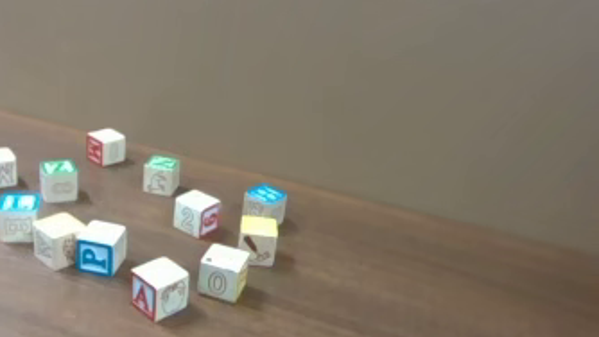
### how wide the blue-edged cube at (101, 241) is?
Around 0.036m

### The cream cube at (221, 284) — depth?
Around 0.428m

### How wide do my fingers need to spread to hold the cream cube at (221, 284)?
Around 0.036m

